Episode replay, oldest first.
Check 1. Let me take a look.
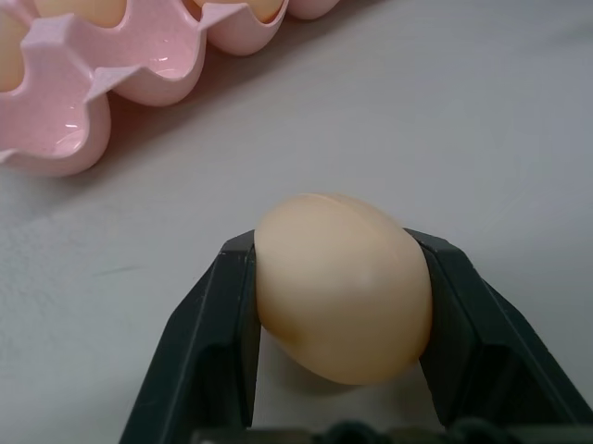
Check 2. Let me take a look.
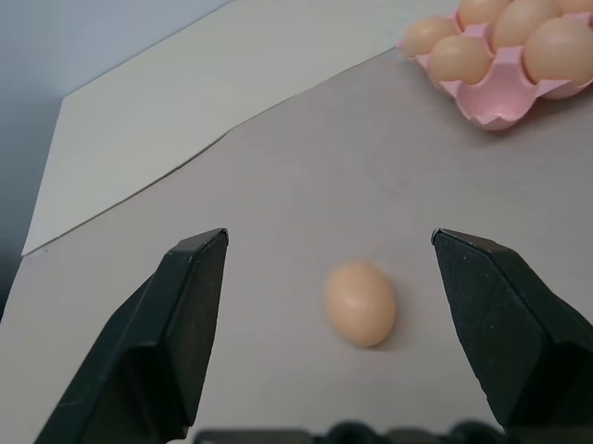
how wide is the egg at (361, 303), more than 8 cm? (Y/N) N
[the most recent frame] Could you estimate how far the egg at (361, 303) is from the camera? 18.6 cm
